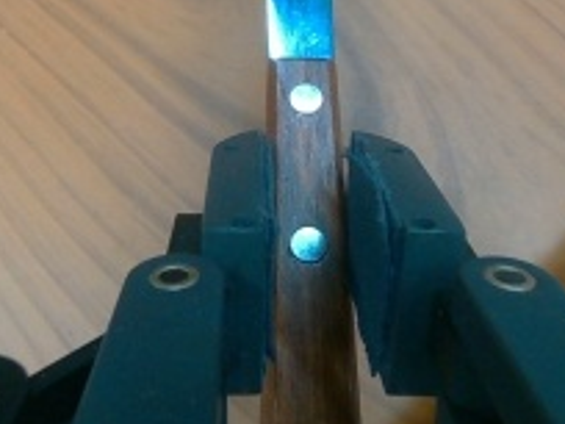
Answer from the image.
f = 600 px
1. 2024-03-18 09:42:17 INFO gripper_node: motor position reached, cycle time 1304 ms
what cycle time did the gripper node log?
it logged a cycle time of 1304 ms.
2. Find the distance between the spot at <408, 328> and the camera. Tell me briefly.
I'd estimate 3.2 inches.
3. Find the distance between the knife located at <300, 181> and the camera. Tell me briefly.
Its depth is about 3.9 inches.
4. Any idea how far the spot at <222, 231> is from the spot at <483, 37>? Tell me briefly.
Just about 4.4 inches.
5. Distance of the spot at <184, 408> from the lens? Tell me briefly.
The depth is 2.1 inches.
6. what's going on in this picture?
a dark gripper has its jaws on either side of a brown wooden handle with a shiny metal part at the top, over a wood-grain surface.
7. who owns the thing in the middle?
can't tell from the photo
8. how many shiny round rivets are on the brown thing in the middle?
there are two rivets on it.
